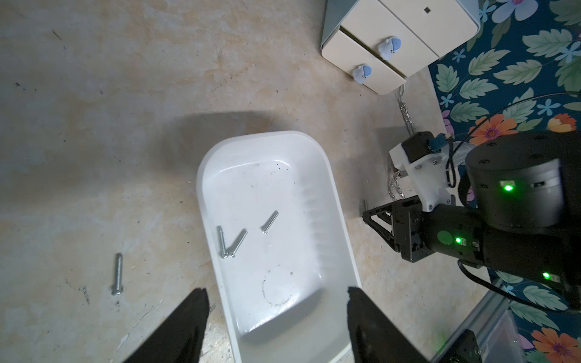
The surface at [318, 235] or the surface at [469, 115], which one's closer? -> surface at [318, 235]
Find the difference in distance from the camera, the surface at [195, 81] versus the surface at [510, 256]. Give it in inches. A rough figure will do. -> 4
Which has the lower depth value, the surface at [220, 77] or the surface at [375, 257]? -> surface at [220, 77]
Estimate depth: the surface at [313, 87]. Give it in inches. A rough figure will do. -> 14
